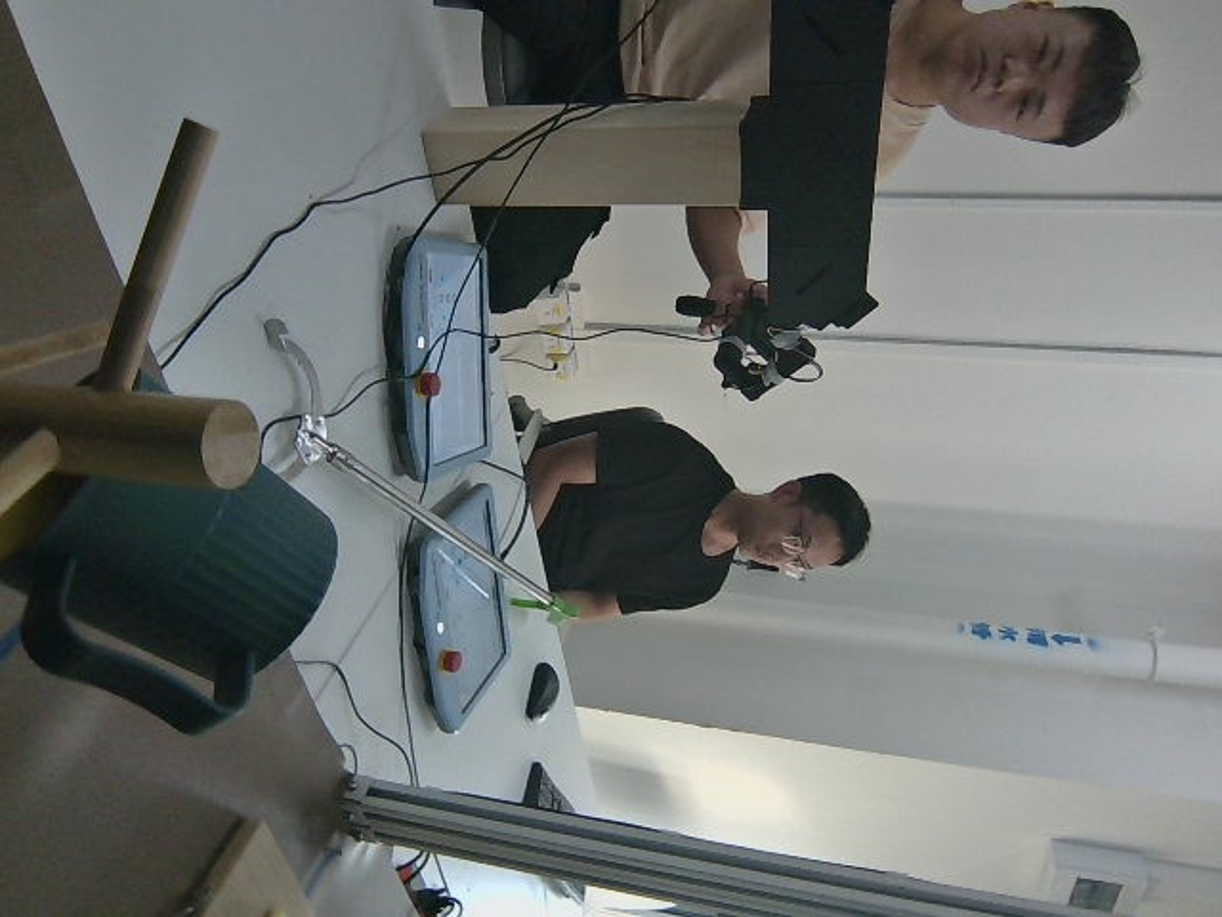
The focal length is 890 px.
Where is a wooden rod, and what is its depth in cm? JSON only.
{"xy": [193, 148], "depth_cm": 24.8}
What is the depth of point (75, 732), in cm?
55.1
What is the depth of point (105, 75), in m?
0.649
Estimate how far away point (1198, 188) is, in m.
2.099
